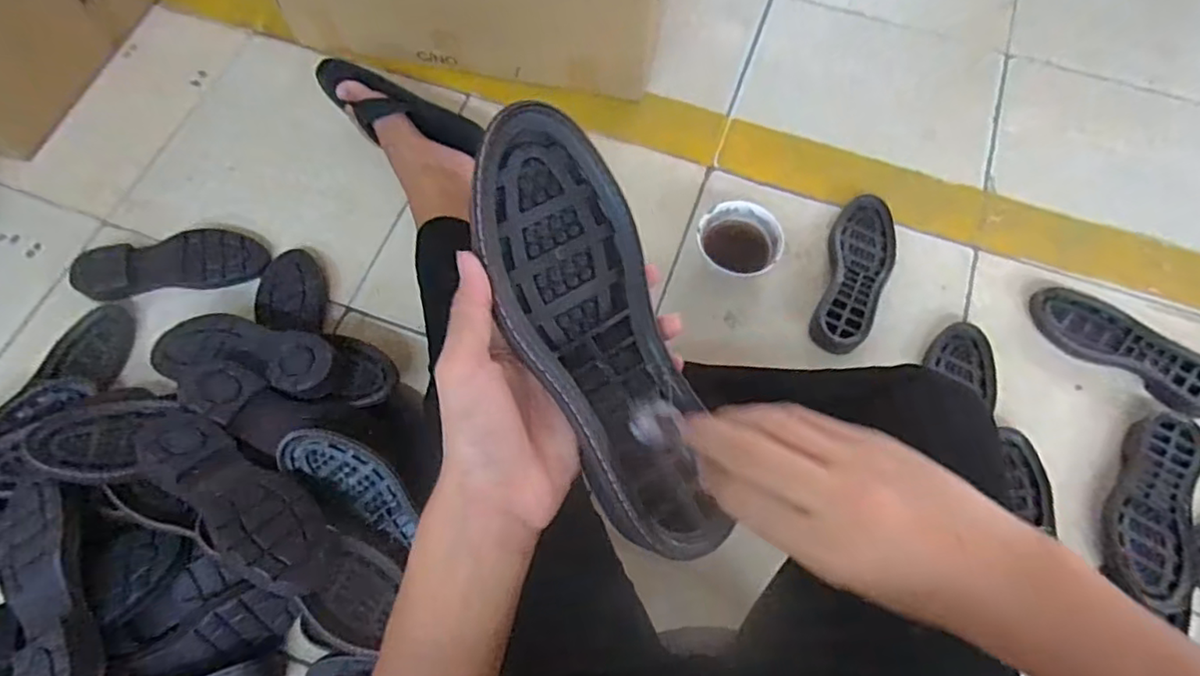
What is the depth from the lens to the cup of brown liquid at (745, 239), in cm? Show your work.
Edge pixels: (697, 239), (784, 239)
True size across the line of sight ≈ 12.1 cm
Size in pixels = 784 − 697 = 87 px
Focal length ≈ 620 px
Depth = focal length × true size ÷ size in pixels = 620 × 12.1 ÷ 87 = 86.2 cm
